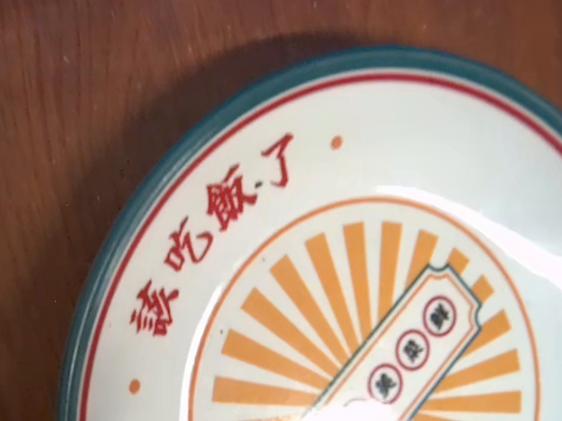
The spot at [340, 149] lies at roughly 172 mm from the camera.
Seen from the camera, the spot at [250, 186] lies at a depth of 160 mm.
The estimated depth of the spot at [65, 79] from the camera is 156 mm.
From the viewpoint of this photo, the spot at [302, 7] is 189 mm away.
